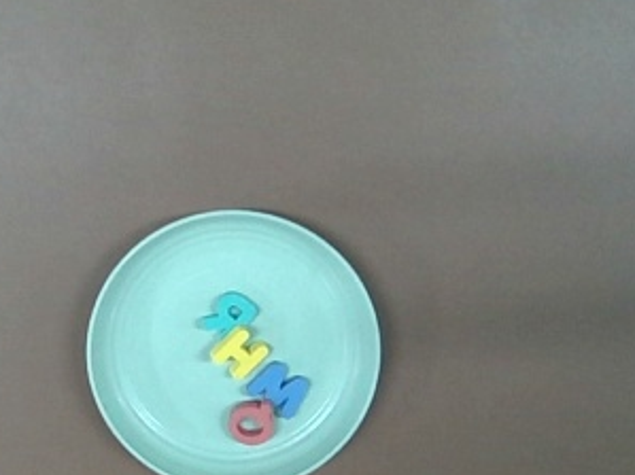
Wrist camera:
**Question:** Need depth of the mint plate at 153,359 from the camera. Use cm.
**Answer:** 56.9 centimeters

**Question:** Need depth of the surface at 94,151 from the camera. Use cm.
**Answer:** 55.1 centimeters

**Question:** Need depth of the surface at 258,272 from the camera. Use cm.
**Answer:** 56.8 centimeters

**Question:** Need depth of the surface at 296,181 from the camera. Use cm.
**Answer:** 56.8 centimeters

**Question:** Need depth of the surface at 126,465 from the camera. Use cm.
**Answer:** 58.3 centimeters

